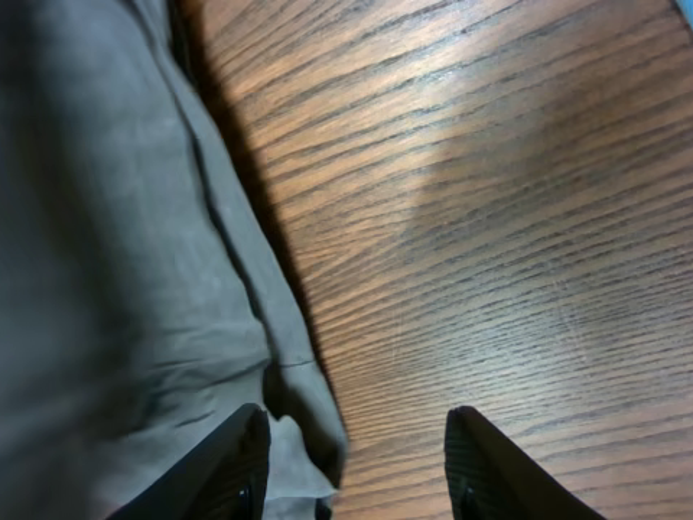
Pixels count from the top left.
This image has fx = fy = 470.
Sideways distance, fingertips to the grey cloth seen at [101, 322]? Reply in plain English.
The left/right gap between the gripper fingers and the grey cloth seen at [101, 322] measures 121 millimeters to the left.
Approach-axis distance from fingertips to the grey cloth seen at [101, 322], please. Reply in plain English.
Projected onto the approach axis, the distance from the fingertips to the grey cloth seen at [101, 322] comes to 116 millimeters.
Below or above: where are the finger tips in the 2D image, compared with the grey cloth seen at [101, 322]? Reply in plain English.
The finger tips appear below the grey cloth seen at [101, 322] in the 2D image.
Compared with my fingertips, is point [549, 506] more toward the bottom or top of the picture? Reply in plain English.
Point [549, 506] is nearer the bottom of the picture than the fingertips.
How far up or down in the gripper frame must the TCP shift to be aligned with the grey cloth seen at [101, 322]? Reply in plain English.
The up/down offset of the grey cloth seen at [101, 322] from the tool axis, in gripper coordinates, is 49 millimeters down.
